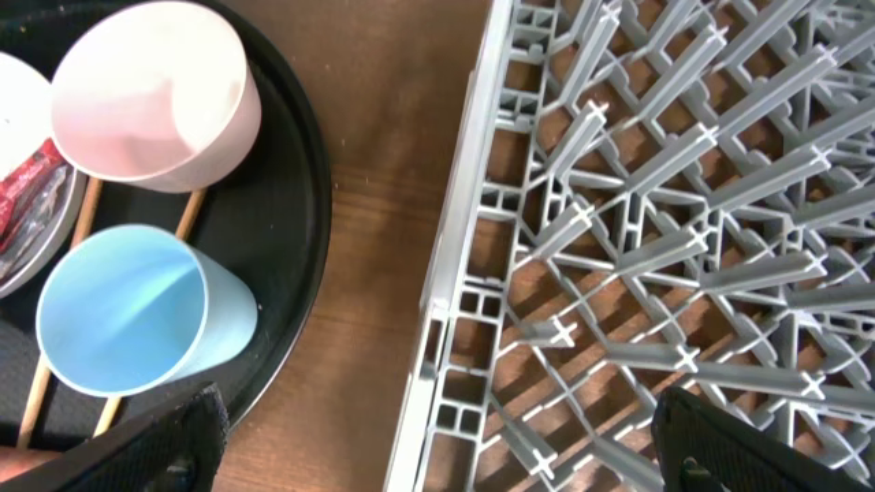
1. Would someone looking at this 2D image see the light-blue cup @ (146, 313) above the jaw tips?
yes
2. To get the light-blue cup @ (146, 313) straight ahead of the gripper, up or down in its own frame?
down
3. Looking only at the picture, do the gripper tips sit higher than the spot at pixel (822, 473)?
yes
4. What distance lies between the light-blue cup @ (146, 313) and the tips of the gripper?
23.9 cm
